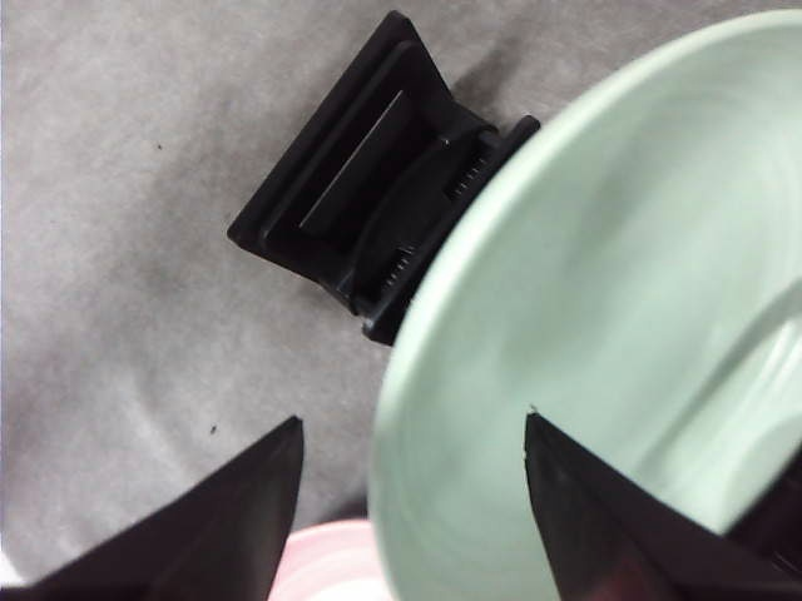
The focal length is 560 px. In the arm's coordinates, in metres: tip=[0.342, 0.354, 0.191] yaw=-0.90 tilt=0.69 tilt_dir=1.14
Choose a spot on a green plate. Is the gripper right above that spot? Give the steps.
Green plate: at (614, 291)
Going straight down, the gripper lands at: (418, 434)
Error right in the picture ≈ 0.043 m
Error up in the picture ≈ 0.045 m
Picture right, in the arm's axes = (cos(yaw), sin(yaw)) = (cos(-0.90), sin(-0.90)) = (0.622, -0.783)
Picture up, in the arm's axes = (-sin(yaw), cos(yaw)) = (0.783, 0.622)
Move = error right × picture right + error up × picture up = 0.043 × (0.622, -0.783) + 0.045 × (0.783, 0.622) = (0.062, -0.006) m
Target = tip + move = (0.342, 0.354) + (0.062, -0.006) = (0.404, 0.348) m
Distance to move = √(0.062² + (-0.006)²) = 0.062 m
Lined up (within 0.02 m)? 0.062 ≥ 0.02, so no
